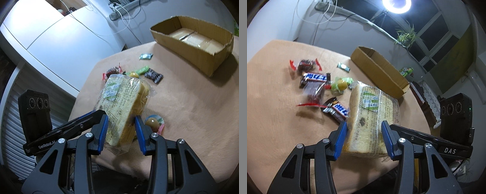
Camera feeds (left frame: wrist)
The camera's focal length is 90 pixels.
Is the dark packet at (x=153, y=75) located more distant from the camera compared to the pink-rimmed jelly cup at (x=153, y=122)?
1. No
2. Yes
2
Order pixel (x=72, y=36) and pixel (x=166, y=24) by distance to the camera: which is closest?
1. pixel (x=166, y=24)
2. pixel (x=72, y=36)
1
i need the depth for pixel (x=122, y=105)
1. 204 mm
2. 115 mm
2
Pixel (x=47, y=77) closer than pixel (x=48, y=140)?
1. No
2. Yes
1
